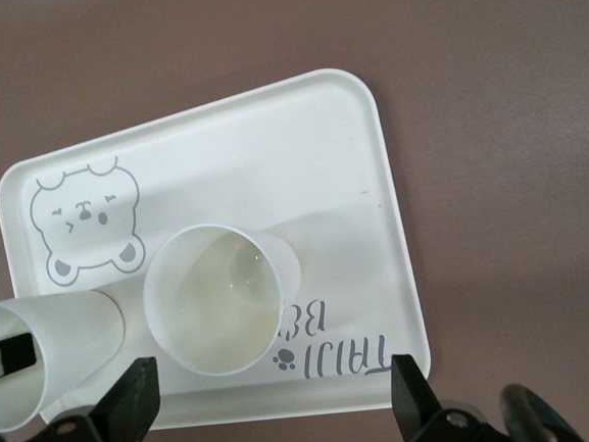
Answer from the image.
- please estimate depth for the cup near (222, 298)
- 10.3 inches
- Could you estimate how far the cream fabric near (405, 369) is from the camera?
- I'd need a view that shows the cream fabric, and this one doesn't.
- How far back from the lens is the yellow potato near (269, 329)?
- There isn't a yellow potato in this view.
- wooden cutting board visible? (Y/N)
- N
